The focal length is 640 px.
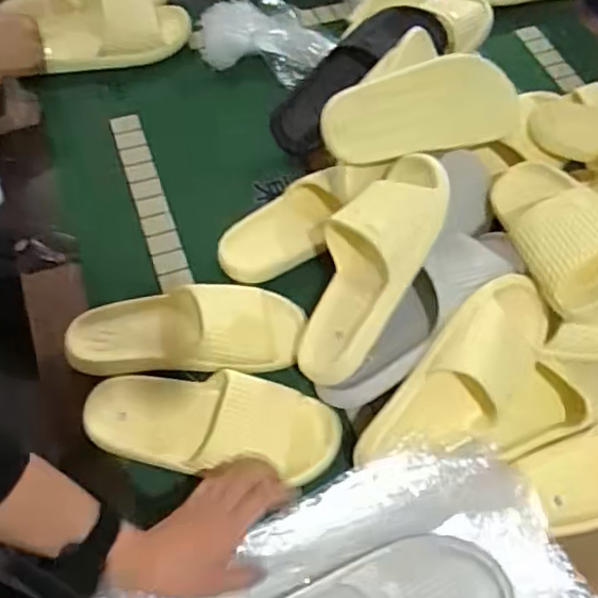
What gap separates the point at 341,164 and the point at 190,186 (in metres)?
0.262

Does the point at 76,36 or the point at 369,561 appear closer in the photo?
the point at 369,561

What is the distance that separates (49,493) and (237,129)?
1.848ft

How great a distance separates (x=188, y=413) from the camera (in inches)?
25.89

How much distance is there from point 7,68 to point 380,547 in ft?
2.435

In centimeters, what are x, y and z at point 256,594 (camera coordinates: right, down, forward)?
(-3.8, 26.9, 58.5)

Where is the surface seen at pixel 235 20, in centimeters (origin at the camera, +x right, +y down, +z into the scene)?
(-9.2, -40.3, 93.5)

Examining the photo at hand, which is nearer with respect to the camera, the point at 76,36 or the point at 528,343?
the point at 528,343

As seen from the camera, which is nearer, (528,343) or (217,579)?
(217,579)

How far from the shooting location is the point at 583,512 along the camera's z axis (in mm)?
649

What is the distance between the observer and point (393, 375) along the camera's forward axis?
0.645 metres

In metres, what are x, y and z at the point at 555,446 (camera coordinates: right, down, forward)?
(0.267, 0.153, 0.673)

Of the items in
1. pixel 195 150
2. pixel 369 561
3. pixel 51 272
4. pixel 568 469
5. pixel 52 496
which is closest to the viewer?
pixel 52 496

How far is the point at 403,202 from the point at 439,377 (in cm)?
17.9

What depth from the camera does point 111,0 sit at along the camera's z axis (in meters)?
0.924

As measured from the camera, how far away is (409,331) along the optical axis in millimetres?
654

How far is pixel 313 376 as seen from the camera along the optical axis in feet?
2.136

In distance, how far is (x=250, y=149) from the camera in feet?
2.847

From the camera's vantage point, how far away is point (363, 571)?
57.8 cm

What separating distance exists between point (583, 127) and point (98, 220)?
63.6 cm

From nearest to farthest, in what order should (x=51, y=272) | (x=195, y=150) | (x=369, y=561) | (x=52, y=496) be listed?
(x=52, y=496), (x=369, y=561), (x=51, y=272), (x=195, y=150)

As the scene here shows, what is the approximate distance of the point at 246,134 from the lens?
87.0 cm

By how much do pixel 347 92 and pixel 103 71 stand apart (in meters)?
0.417
